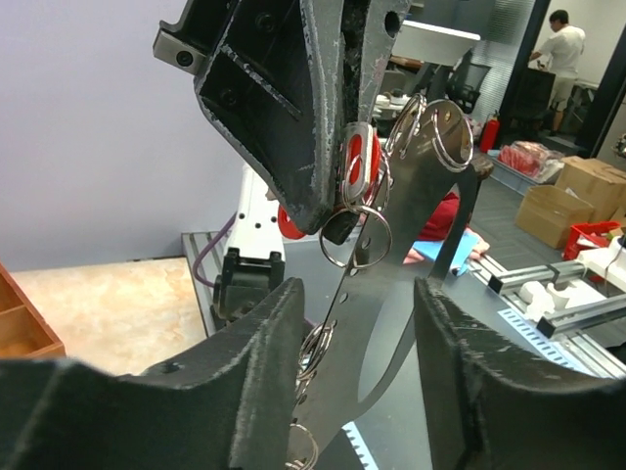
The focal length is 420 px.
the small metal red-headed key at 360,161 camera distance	0.12 metres
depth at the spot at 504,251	2.65 metres
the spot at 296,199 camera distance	0.13 metres
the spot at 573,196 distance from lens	2.83 metres
